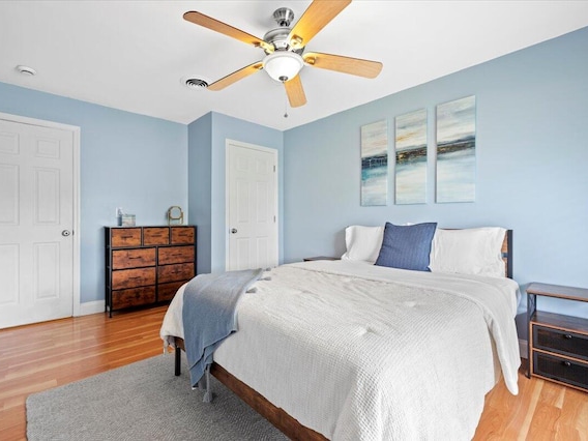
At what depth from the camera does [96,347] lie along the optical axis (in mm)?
2550

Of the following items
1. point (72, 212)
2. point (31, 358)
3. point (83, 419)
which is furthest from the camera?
point (72, 212)

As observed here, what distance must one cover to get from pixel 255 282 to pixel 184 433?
2.87 feet

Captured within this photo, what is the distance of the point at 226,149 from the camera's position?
12.9 ft

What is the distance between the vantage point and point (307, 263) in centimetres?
281

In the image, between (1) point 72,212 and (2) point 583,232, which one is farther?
(1) point 72,212

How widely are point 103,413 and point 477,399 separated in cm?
197

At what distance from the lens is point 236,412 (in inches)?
67.3

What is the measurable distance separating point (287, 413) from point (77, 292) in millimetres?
3335

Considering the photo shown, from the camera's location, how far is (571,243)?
2281mm

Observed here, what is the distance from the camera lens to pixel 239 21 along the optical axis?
80.8 inches

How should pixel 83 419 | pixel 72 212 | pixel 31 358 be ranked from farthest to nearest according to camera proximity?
1. pixel 72 212
2. pixel 31 358
3. pixel 83 419

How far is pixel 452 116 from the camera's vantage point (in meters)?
2.86

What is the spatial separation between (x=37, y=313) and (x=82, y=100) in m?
2.47

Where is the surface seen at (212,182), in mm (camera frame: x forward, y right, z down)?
(3829, -1076, -499)

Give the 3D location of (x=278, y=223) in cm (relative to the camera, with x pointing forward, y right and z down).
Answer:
(463, -25, 4)

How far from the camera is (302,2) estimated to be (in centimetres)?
187

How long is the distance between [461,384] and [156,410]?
164cm

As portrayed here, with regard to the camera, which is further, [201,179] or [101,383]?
[201,179]

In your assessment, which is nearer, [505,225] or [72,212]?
[505,225]

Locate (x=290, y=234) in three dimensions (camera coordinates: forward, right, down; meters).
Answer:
(4.58, -0.07, 0.22)

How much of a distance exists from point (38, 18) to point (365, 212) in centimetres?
335

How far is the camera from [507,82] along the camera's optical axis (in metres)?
2.56
